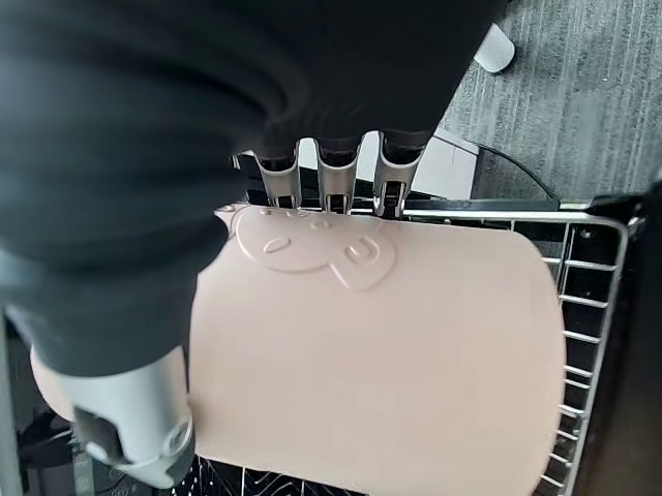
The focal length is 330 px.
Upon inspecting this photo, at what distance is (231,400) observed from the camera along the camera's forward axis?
0.094 m

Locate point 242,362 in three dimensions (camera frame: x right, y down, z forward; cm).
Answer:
(-2.1, 2.8, 9.2)

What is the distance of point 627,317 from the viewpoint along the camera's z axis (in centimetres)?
18.4

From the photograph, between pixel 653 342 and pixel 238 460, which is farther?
pixel 653 342

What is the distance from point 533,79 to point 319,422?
0.829 m

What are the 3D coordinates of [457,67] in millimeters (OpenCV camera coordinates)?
(29, -41, 68)

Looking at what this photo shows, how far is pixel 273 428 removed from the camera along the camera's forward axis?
9.3cm

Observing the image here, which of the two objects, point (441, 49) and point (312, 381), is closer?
point (441, 49)

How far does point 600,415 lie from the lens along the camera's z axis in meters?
0.196

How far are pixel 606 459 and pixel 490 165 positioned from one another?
0.652 meters

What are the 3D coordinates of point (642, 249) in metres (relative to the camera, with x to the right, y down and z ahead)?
(0.179, -0.008, 0.177)

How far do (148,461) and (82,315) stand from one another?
0.147 ft

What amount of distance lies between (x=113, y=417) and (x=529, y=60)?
87.6 centimetres

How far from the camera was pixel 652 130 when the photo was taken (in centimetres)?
55.6

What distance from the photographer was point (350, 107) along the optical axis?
0.243ft

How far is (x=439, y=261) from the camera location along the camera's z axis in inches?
3.85

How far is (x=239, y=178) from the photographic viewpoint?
2.52 inches

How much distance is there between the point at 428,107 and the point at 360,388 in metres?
0.073

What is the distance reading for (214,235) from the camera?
66 mm

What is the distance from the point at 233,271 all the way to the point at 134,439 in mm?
48

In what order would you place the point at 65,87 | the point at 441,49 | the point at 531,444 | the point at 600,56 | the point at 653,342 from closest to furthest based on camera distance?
1. the point at 65,87
2. the point at 441,49
3. the point at 531,444
4. the point at 653,342
5. the point at 600,56

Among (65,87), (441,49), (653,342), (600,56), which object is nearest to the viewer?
(65,87)

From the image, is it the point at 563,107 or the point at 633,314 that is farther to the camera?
the point at 563,107
